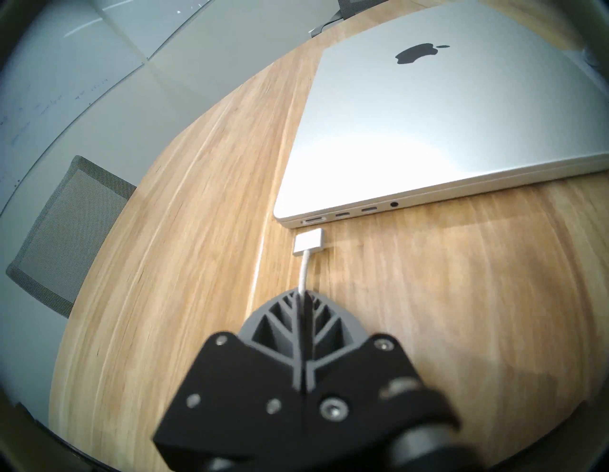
How far away does the point at column 290, row 297 sit from the point where this was shot? Answer: 4.1 in
The point at column 380, row 263 is how far from the camera? Answer: 4.4 in
In terms of distance from the camera, does the point at column 306, row 21 exceed the MacBook @ column 461, row 115? Answer: Yes
How far does the camera sit from the point at column 247, row 70? Answer: 79.3 in
